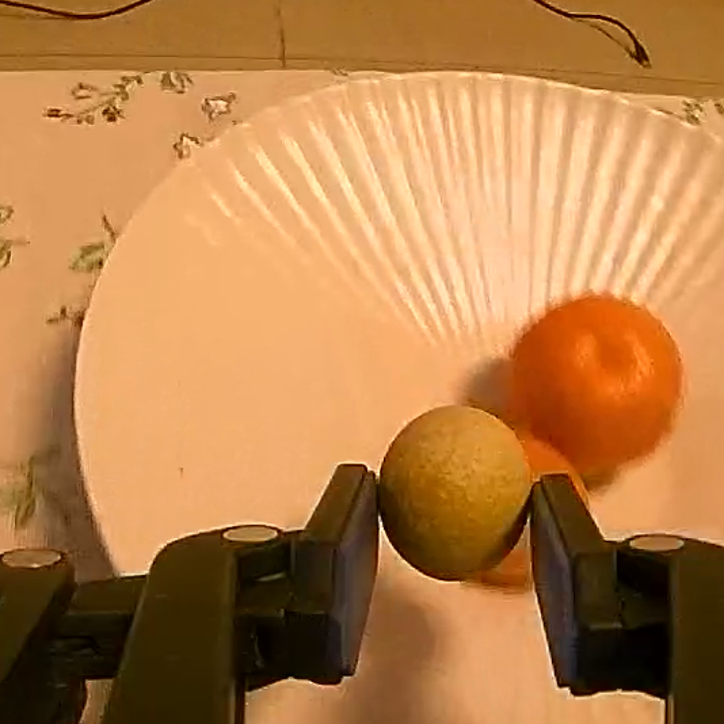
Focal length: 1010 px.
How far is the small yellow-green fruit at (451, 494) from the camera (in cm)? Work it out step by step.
True size ≈ 2.7 cm
Endpoints: (434, 577), (470, 407)
Size in pixels = √((470 − 434)² + (577 − 407)²) = 174 px
Distance = focal length × true size / size in pixels = 1010 × 2.7 / 174 = 15.7 cm
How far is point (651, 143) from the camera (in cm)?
28.1
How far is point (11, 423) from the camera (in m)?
0.22
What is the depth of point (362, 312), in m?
0.24
